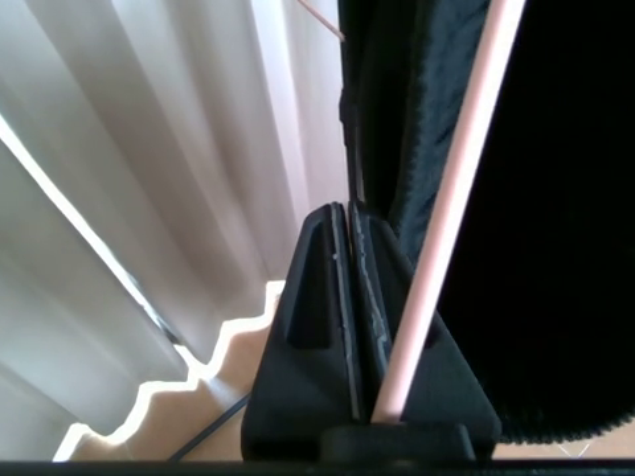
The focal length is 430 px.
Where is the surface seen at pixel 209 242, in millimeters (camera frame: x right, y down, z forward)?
(-242, 11, 969)

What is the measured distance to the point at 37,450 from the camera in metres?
1.00

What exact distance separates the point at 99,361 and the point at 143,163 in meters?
0.50

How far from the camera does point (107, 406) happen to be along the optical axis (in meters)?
1.06

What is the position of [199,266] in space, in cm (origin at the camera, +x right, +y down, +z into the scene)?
(-27.2, 6.6, 99.2)

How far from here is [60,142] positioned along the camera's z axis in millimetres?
643

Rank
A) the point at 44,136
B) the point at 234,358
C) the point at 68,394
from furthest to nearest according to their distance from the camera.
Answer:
the point at 234,358 → the point at 68,394 → the point at 44,136

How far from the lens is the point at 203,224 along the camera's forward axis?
0.92m

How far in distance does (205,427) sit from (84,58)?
927 mm

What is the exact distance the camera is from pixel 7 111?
578 mm

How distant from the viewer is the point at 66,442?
3.439ft

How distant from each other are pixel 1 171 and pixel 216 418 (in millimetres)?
810

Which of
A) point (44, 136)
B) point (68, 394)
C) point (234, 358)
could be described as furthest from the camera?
point (234, 358)

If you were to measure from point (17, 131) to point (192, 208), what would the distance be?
34.0 cm

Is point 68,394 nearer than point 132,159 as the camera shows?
No

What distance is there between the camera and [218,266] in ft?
3.40

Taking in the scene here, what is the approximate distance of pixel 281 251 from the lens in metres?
1.17

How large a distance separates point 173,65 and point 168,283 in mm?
479

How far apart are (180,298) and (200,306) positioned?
2.96 inches

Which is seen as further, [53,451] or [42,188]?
[53,451]

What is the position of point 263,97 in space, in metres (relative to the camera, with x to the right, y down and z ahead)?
(-0.103, -0.272, 0.833)

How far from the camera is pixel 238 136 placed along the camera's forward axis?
0.85 m

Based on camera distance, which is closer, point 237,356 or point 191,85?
point 191,85
